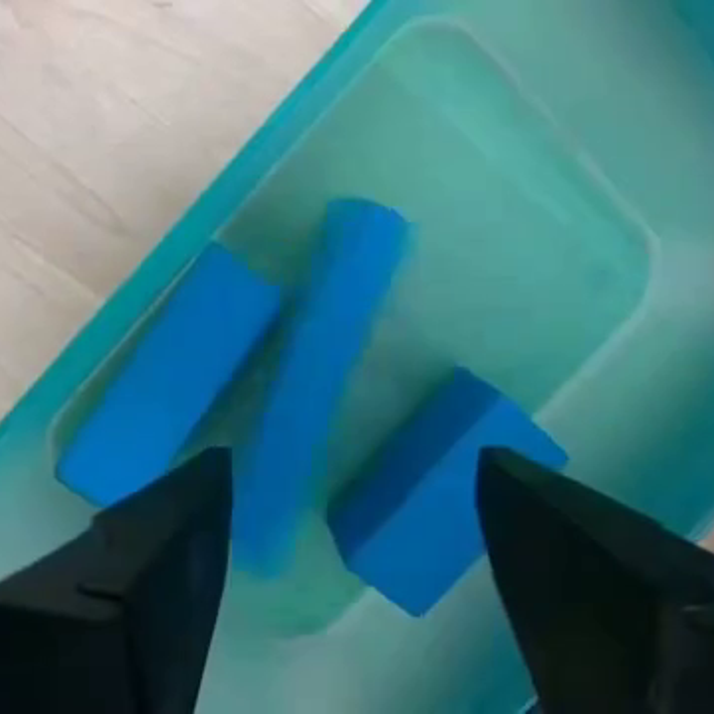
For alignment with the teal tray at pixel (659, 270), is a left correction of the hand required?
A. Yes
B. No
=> B. No
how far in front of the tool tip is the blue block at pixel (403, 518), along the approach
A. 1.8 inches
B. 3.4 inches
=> A. 1.8 inches
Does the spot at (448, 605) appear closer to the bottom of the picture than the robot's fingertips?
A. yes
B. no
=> A. yes
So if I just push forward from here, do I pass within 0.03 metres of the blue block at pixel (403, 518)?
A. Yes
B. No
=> B. No
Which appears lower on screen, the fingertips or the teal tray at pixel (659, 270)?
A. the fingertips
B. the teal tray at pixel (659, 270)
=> A. the fingertips
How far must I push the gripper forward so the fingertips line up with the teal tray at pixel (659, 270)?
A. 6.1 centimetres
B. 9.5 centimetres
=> B. 9.5 centimetres
